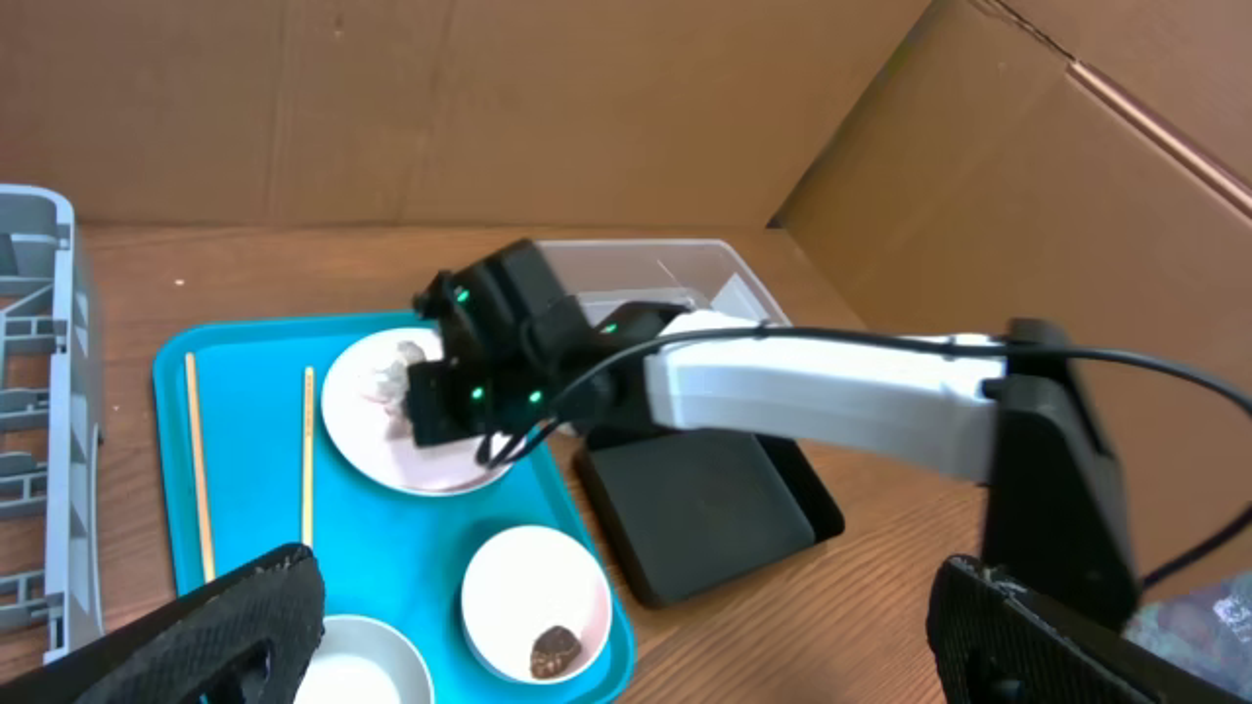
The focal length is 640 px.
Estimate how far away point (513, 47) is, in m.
0.642
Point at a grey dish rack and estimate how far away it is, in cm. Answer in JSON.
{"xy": [67, 605], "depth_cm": 32.2}
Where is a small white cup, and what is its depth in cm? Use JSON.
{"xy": [536, 583], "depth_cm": 52.1}
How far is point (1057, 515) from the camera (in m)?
0.276
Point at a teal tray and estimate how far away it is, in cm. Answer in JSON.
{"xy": [398, 540], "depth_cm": 51.4}
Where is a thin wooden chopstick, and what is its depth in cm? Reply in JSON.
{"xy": [192, 384], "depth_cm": 52.0}
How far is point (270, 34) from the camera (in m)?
0.527
